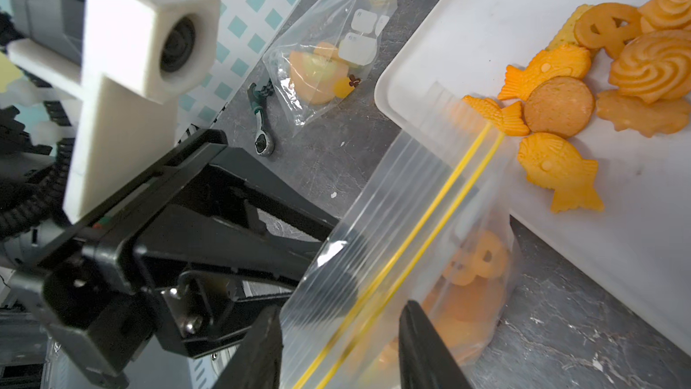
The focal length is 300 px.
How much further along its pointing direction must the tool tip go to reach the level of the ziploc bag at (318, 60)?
About 0.281 m.
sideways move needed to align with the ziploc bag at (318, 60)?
0.023 m to the left.
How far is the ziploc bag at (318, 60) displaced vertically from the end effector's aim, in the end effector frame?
0.032 m up.
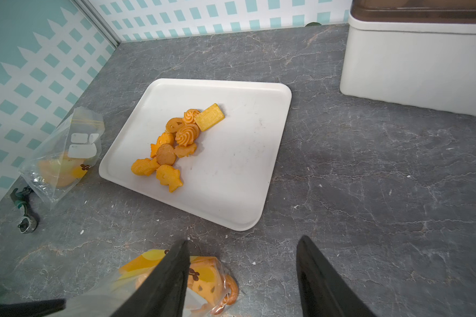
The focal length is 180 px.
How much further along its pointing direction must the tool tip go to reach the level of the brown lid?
About 0.193 m.
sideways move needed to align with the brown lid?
0.153 m to the right.
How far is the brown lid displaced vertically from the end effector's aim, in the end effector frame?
0.131 m up.
